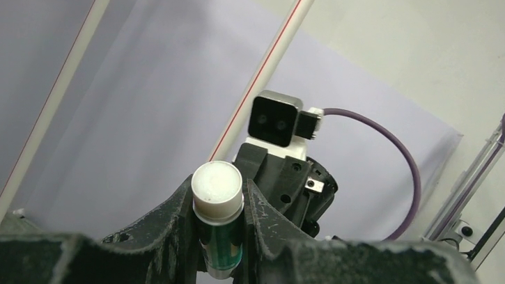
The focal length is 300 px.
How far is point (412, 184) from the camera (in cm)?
86.4
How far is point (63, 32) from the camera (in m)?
0.688
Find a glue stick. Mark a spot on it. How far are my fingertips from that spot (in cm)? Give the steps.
Where the fingertips would meet: pixel (223, 182), depth ≈ 14.9 cm
Glue stick: pixel (217, 179), depth ≈ 10.7 cm
Ahead = object depth − fingertip depth = 10.7 − 14.9 = -4.2 cm
Right of the fingertips ≈ 0.0 cm
Down from the fingertips ≈ -0.6 cm
Total distance = √(ahead² + right² + down²) = √((-4.2)² + 0.0² + (-0.6)²) = 4.2 cm
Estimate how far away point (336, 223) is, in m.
0.868
